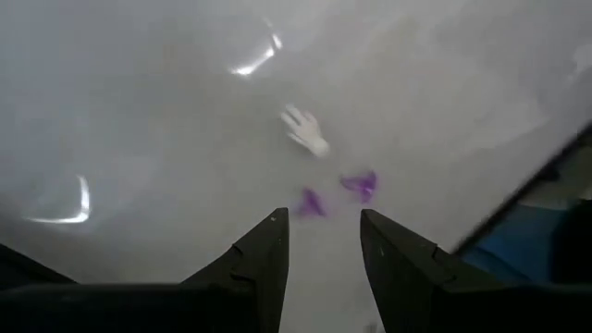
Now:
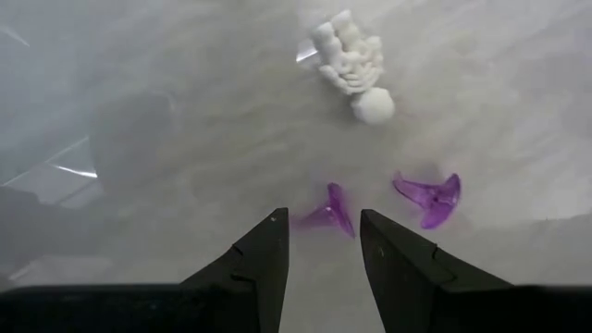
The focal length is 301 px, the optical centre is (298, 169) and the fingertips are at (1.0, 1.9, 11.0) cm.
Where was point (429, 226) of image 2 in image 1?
[365, 201]
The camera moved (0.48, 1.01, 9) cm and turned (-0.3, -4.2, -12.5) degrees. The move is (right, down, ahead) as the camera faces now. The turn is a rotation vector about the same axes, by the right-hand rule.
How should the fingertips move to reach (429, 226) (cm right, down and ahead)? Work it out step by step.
Same point in image 1: (365, 201)
Lens distortion: small
Corrected for the turn = (365, 201) rotated by (0.3, 4.2, 12.5) degrees = (380, 216)
Shift in x = 380 - 429 = -49 px
Pixels from centre = 380 - 298 = 82 px
Depth = (focal length * move right - pixels from centre * move ahead) / shift = (301 * 0.48 - 82 * 9) / (-49) = (144.48 - 738) / (-49) = -593.52 / (-49) = 12.1 cm
Right of the camera = (x - centre x) * depth / focal length = (429 - 298) * 12.1 / 301 = 5.3 cm
Down from the camera = (y - centre y) * depth / focal length = (226 - 169) * 12.1 / 301 = 2.3 cm
Offset = (right, down, depth) - fingertips = (5.3, 2.3, 12.1) - (1.0, 1.9, 11.0) = (4.3, 0.4, 1.1) cm
If I closed now, would that point be between the fingertips? maybe
